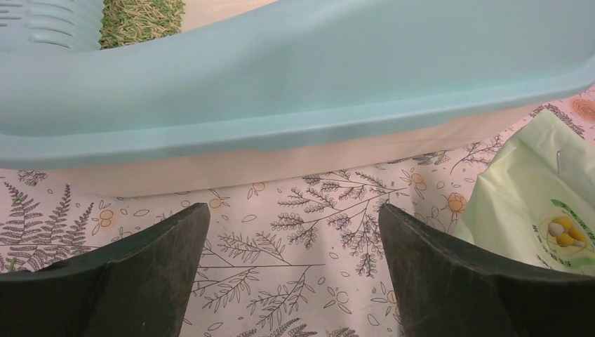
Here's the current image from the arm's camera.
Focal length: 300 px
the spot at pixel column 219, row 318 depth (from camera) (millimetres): 191
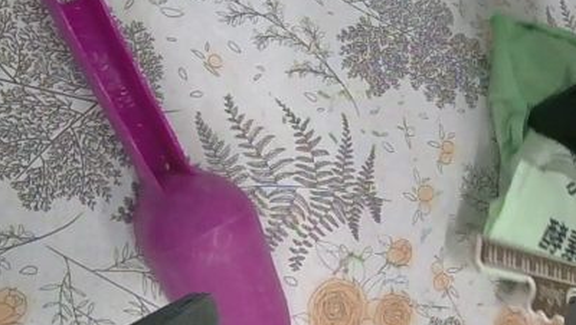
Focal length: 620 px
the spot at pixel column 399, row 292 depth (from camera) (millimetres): 388
